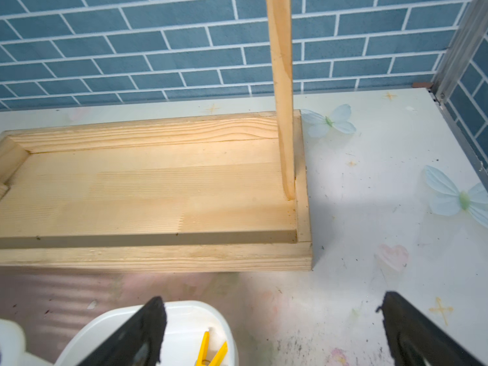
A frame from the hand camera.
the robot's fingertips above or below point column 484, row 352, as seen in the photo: above
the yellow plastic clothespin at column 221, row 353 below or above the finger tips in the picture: below
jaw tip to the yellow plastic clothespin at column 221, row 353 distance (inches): 7.5
